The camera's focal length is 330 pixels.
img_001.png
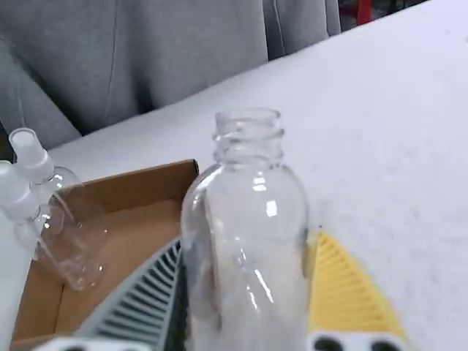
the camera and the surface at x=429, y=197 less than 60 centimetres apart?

yes

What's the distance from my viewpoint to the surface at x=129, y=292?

~9.2 centimetres

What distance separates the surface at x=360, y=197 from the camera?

~34.7 centimetres

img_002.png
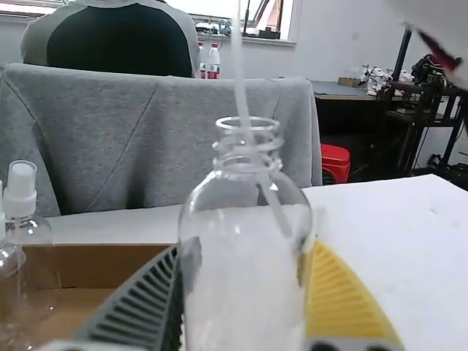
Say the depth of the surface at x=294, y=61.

~227.8 centimetres

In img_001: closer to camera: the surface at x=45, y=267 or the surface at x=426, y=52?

the surface at x=45, y=267

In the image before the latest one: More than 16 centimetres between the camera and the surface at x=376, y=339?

no

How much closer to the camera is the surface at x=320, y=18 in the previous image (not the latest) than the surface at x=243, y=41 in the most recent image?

158.9 centimetres

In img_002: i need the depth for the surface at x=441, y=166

~225.5 centimetres

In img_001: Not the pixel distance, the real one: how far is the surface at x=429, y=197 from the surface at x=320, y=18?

~32.1 centimetres

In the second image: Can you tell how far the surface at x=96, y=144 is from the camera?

~45.1 centimetres

